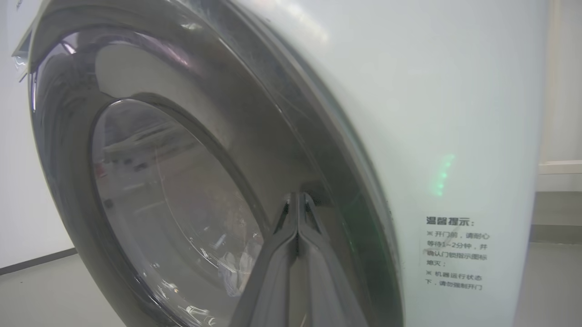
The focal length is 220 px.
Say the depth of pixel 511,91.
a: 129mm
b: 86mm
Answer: b
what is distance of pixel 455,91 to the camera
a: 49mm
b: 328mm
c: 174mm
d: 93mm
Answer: d
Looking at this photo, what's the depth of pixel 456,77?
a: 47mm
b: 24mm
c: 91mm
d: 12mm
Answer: c
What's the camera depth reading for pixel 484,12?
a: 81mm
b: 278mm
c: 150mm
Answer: a
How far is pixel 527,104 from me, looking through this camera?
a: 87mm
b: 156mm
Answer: a
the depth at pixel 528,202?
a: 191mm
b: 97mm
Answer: b
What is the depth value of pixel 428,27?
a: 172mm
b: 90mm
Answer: b
